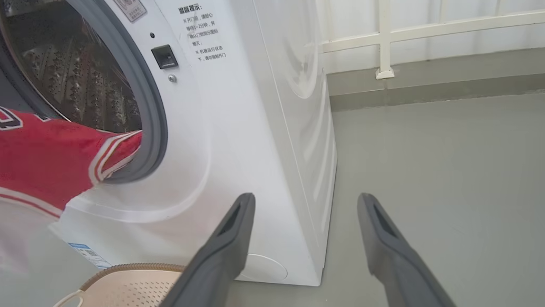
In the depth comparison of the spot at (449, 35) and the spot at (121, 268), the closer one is the spot at (121, 268).
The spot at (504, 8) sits 77.2 centimetres from the camera.
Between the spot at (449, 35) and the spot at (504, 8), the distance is 17.5 centimetres.
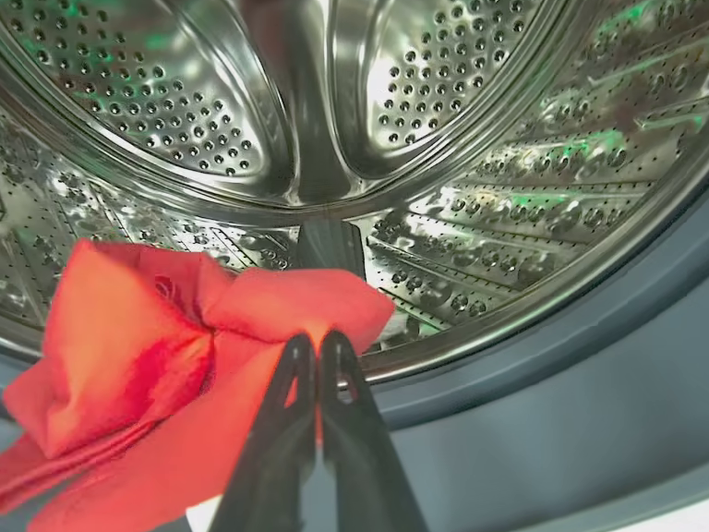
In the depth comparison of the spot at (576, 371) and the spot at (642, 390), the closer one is the spot at (642, 390).
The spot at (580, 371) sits 16.8 centimetres from the camera.
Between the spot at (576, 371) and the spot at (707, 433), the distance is 4.8 centimetres.
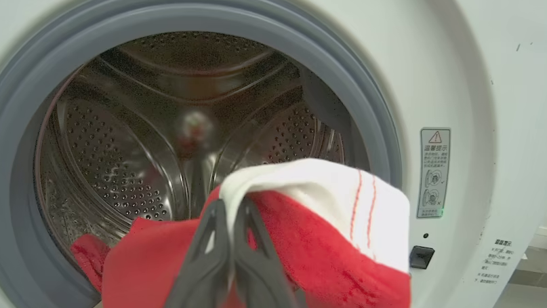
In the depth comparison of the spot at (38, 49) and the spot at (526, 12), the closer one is the spot at (38, 49).
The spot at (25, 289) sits 22.7 centimetres from the camera.
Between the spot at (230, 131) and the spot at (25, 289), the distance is 34.7 centimetres.
